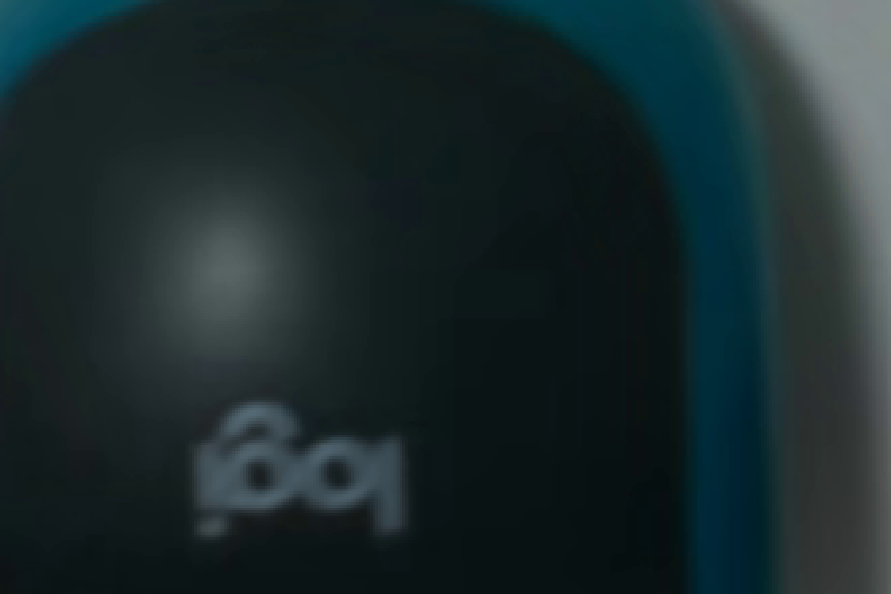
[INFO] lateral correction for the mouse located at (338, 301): left
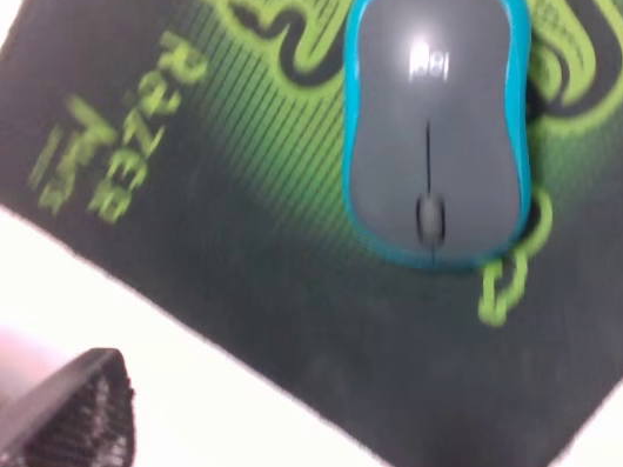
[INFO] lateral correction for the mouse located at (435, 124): right
